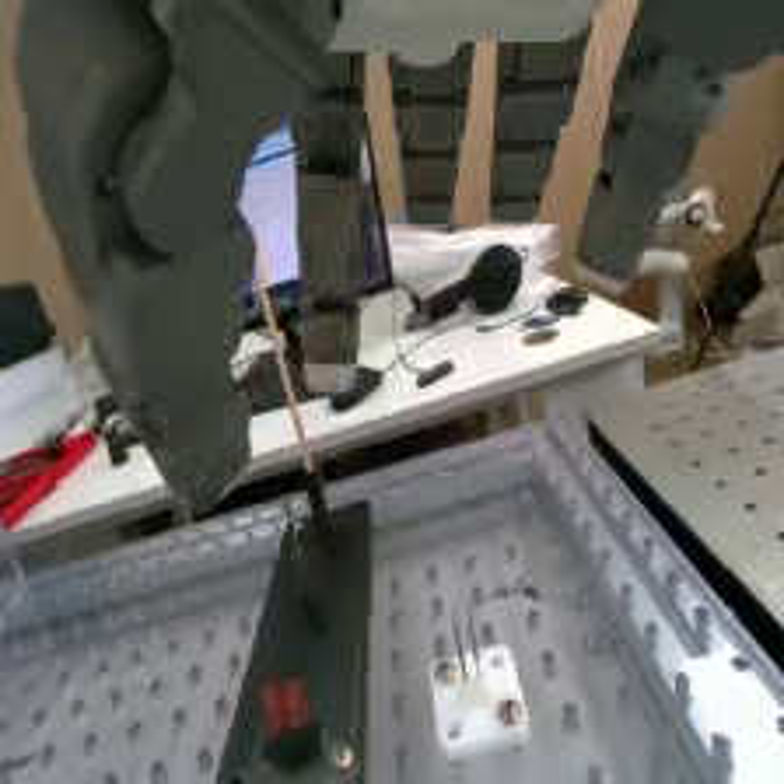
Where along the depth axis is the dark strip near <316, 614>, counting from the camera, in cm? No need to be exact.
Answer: That's 29 centimetres.
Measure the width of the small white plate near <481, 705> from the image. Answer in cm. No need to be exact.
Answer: Around 4 centimetres across.
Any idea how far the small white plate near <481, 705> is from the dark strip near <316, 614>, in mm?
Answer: Somewhere around 113 millimetres.
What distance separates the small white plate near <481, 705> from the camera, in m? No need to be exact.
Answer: About 0.21 metres.
